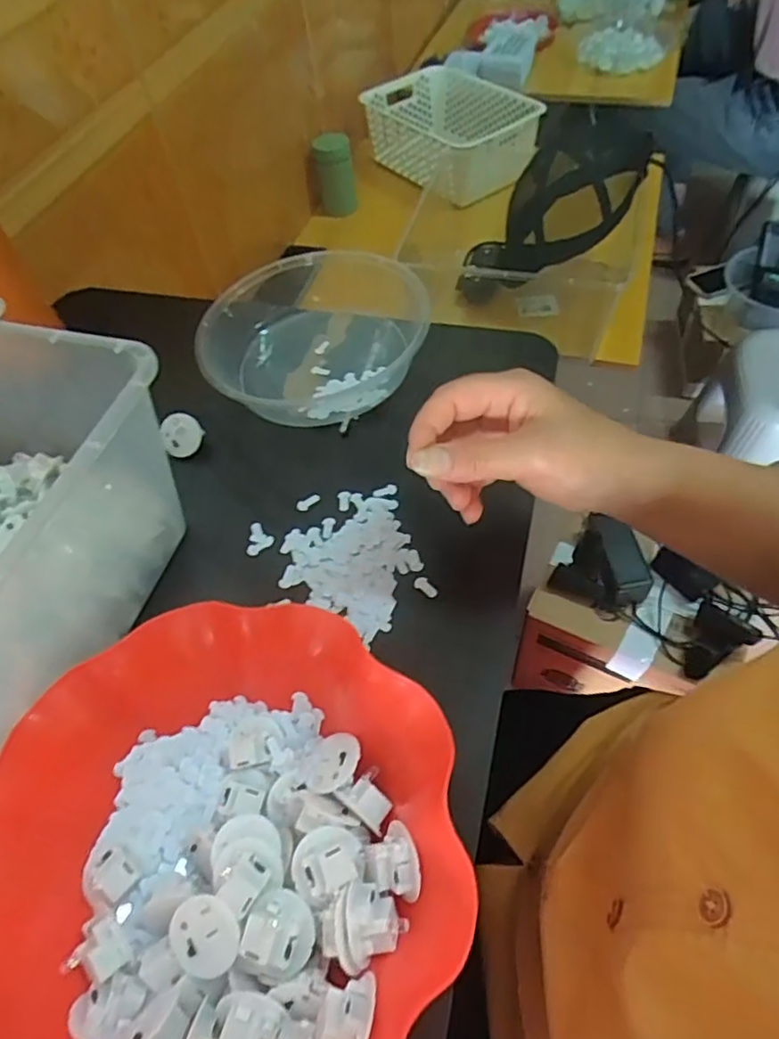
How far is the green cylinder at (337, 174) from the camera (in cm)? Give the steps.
Edges: (327, 132), (340, 217)
Real size ≈ 15.6 cm
Size in pixels = √((340 - 327)² + (217 - 132)²) = 86 px
Focal length ≈ 610 px
Distance = focal length · real size / size in pixels = 610 · 15.6 / 86 = 110.7 cm
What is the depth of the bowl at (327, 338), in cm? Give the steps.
Edges: (195, 337), (426, 337)
Real size ≈ 19.3 cm
Size in pixels = 426 - 195 = 231 px
Distance = focal length · real size / size in pixels = 610 · 19.3 / 231 = 51.0 cm
